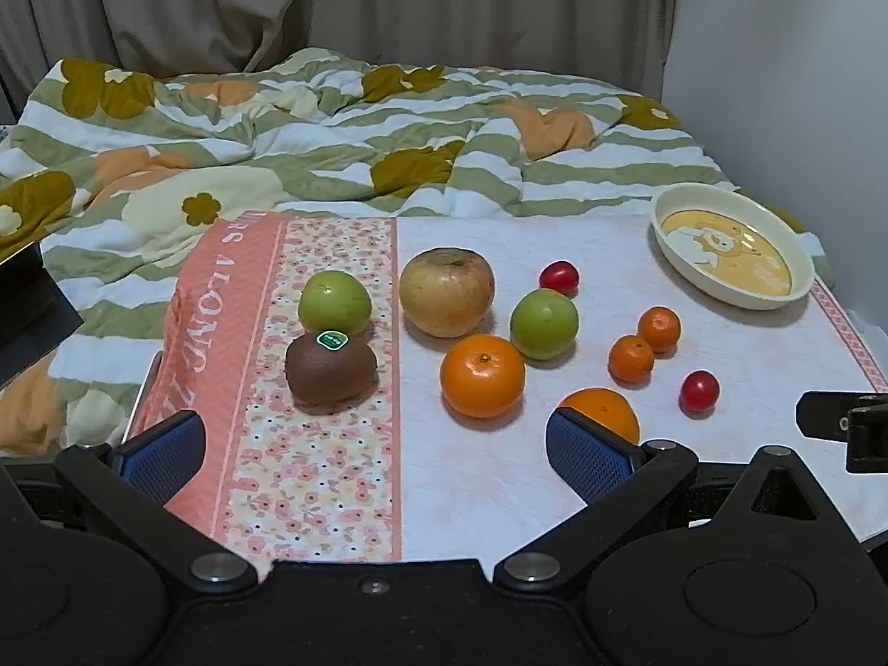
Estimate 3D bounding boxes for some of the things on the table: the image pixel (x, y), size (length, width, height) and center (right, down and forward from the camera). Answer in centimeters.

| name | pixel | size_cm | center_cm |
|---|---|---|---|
| red cherry tomato | [699, 390] | [3.0, 2.4, 2.5] | [19.5, 5.2, 37.5] |
| orange fruit | [482, 376] | [5.5, 4.6, 4.4] | [2.5, 3.5, 36.3] |
| brown kiwi | [324, 368] | [6.1, 3.7, 4.0] | [-7.7, 2.9, 36.3] |
| orange fruit | [631, 358] | [3.1, 2.7, 2.8] | [14.2, 2.5, 39.3] |
| orange fruit | [660, 326] | [3.1, 2.7, 3.1] | [17.5, 0.3, 41.5] |

